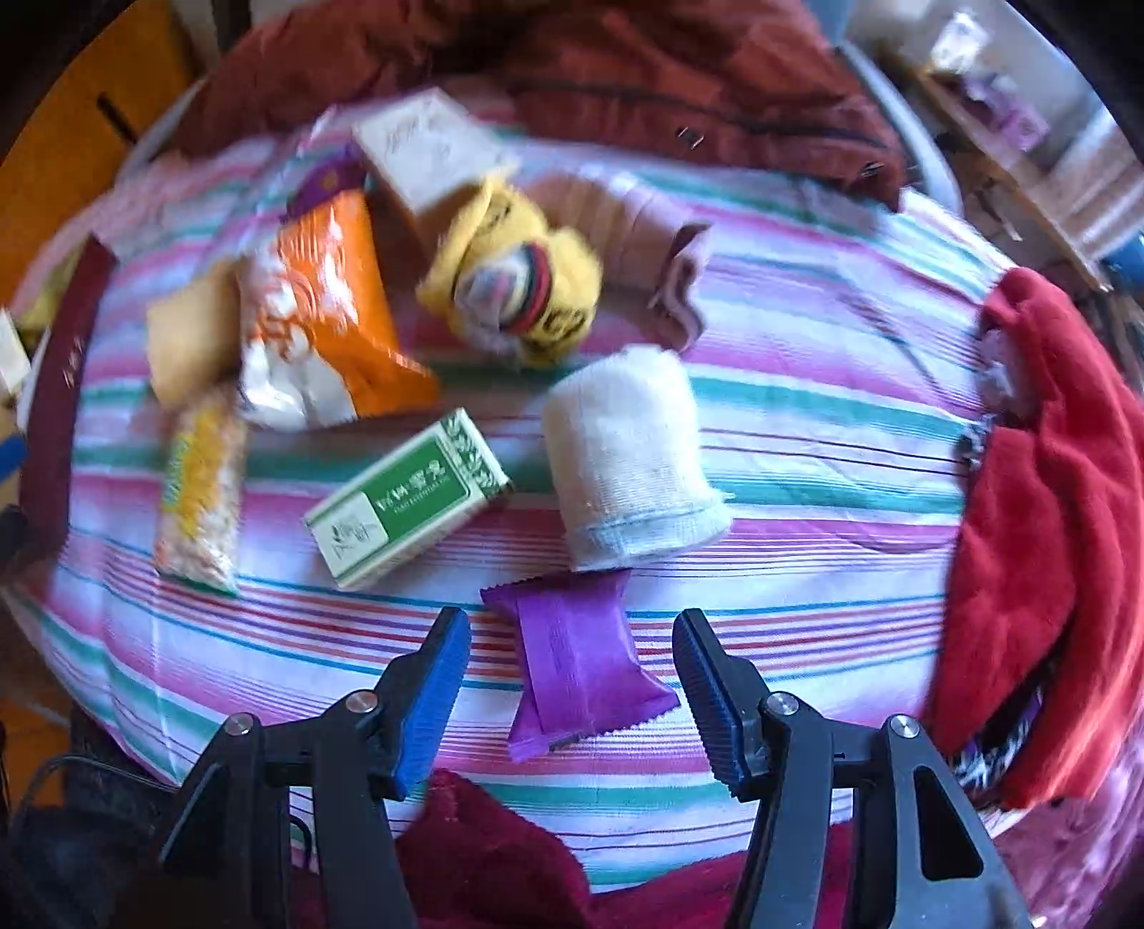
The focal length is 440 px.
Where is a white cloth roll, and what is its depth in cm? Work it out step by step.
Position in the image: (630, 458)
Endpoints: (552, 483), (699, 436)
Span in the image = sqrt((699 - 552)^2 + (483 - 436)^2) = 154 px
True span: about 5.1 cm
Depth = focal length * true span / span in the image = 440 * 5.1 / 154 = 14.6 cm
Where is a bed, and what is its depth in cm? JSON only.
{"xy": [822, 399], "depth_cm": 17.2}
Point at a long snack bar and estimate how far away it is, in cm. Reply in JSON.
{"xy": [201, 486], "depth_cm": 15.4}
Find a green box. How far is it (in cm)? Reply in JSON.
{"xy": [407, 501], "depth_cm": 14.6}
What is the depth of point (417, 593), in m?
0.160
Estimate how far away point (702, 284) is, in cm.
18.1
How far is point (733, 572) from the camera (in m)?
0.161
